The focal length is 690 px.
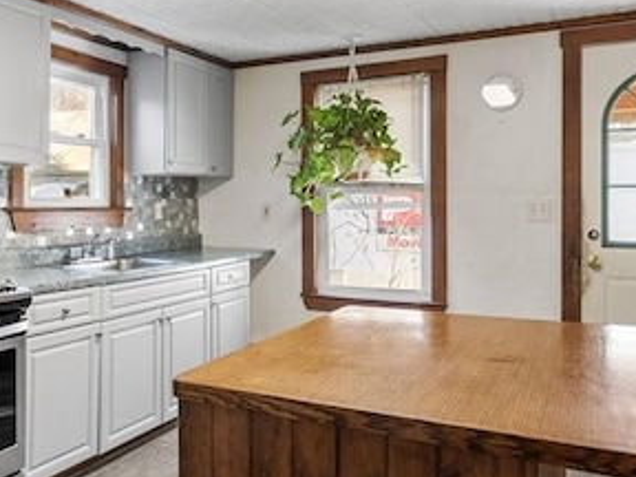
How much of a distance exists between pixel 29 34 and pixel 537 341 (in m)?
2.53

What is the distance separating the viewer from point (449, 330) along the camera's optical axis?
2.16m

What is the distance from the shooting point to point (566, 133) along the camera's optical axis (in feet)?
12.8

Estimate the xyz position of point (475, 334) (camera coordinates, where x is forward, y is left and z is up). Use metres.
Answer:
(2.12, -0.47, -0.28)

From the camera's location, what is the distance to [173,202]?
4709mm

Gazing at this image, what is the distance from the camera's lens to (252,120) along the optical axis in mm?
4776

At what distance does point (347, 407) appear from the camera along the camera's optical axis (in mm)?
1392

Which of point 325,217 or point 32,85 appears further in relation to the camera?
point 325,217

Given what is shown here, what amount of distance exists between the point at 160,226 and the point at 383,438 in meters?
3.39

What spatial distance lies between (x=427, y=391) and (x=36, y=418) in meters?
1.98

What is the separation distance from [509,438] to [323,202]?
3067mm

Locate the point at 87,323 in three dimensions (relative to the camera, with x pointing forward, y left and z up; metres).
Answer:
(3.09, 1.06, -0.38)

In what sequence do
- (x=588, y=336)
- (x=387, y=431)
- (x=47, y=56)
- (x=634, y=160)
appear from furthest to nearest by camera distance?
(x=634, y=160), (x=47, y=56), (x=588, y=336), (x=387, y=431)

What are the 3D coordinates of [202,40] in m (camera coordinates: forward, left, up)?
(4.15, 0.73, 1.24)

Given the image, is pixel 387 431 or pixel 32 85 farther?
pixel 32 85

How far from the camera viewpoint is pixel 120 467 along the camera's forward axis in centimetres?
333

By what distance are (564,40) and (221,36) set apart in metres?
1.96

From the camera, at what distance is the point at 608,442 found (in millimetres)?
1230

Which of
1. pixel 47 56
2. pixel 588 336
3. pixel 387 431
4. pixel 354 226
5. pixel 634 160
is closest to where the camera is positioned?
pixel 387 431

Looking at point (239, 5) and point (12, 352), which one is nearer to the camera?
point (12, 352)

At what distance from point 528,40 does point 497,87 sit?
1.07ft

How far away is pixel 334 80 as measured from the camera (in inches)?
177

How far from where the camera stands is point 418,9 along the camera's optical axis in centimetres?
360
